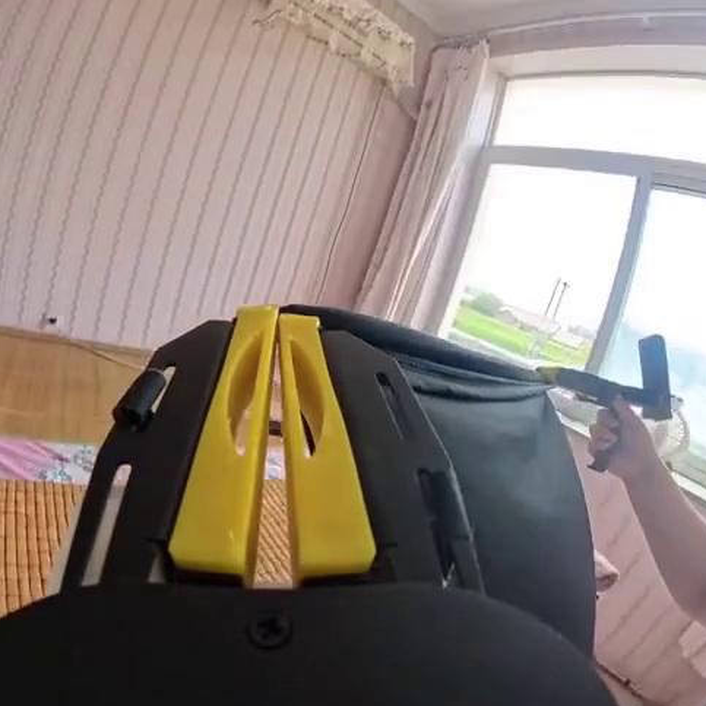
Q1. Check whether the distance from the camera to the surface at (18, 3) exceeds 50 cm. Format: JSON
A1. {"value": true}

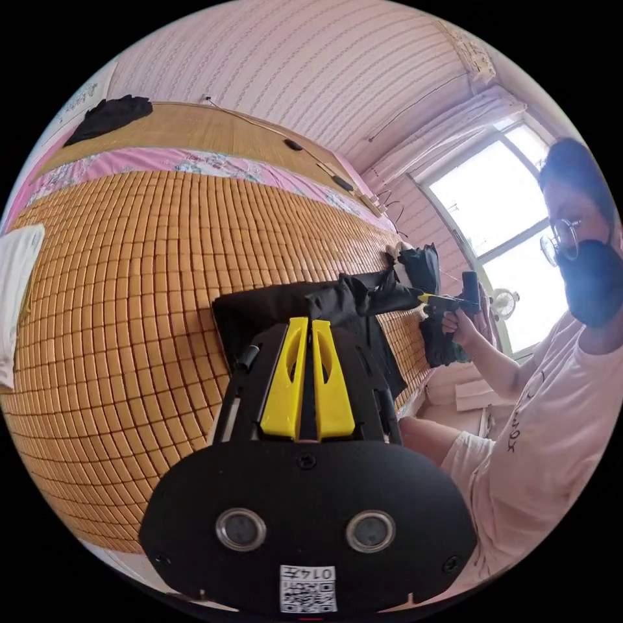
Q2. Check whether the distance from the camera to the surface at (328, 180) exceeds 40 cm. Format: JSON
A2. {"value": true}

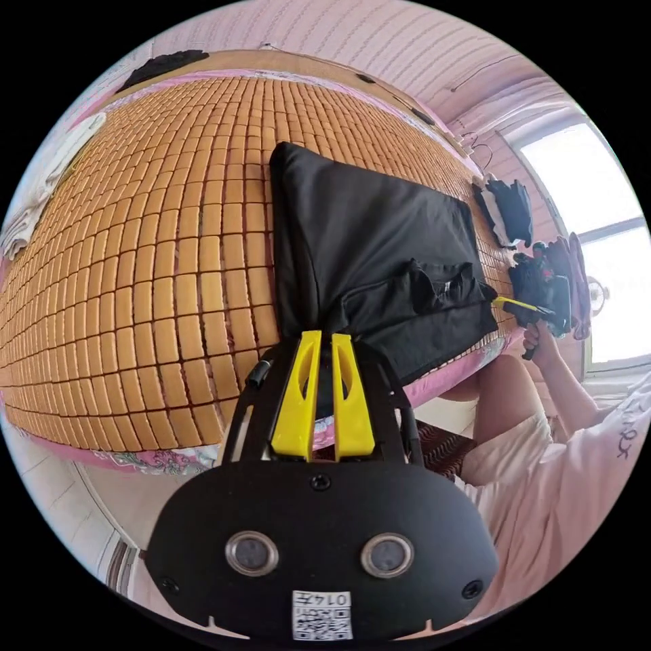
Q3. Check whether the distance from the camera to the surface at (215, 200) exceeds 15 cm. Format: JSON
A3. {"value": true}

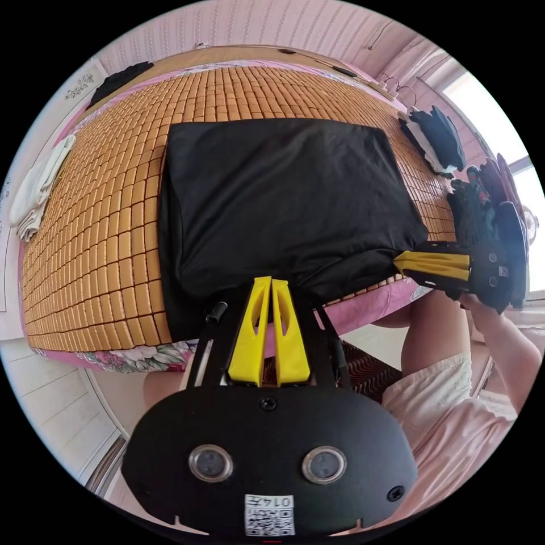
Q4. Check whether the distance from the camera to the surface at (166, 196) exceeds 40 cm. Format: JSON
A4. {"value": false}

